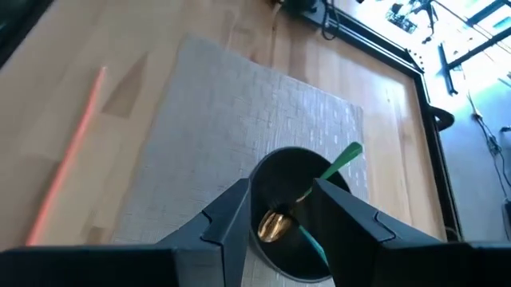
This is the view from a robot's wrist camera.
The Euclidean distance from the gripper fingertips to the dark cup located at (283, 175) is 8.9 inches.
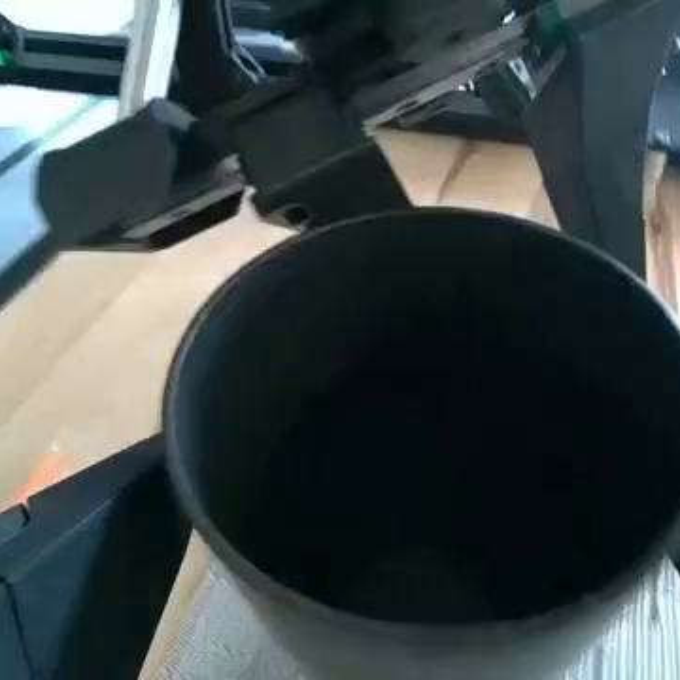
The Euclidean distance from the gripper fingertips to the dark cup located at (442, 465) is 1.3 inches.
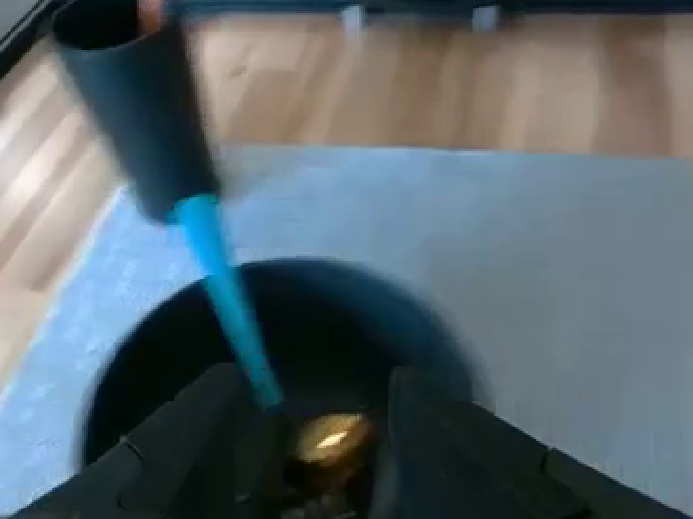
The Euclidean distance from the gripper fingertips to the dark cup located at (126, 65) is 10.0 inches.
